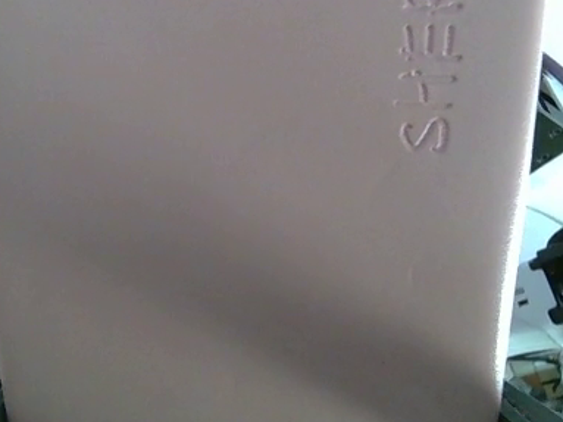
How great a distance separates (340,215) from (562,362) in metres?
1.12

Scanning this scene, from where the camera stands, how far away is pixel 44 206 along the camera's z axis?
0.219ft

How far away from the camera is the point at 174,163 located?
6.6 centimetres

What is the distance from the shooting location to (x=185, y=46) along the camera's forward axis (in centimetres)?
6.3

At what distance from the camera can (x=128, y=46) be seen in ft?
0.21

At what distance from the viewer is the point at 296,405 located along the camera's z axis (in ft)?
0.24

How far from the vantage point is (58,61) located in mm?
64

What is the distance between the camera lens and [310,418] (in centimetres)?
7.5

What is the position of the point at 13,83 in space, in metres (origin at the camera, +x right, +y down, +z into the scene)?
(-0.031, -0.015, 0.064)

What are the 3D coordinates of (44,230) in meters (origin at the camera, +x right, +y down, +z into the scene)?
(-0.028, 0.002, 0.067)

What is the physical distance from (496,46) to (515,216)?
20 mm

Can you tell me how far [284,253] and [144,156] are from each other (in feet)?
0.07

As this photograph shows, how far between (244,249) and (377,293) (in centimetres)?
1.7

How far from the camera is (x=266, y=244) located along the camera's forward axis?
69mm

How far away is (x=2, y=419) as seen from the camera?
8.0 cm

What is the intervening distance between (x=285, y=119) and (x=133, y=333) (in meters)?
0.03

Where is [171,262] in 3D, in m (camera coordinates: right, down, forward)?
(-0.013, 0.006, 0.069)

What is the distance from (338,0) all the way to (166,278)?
0.04 m
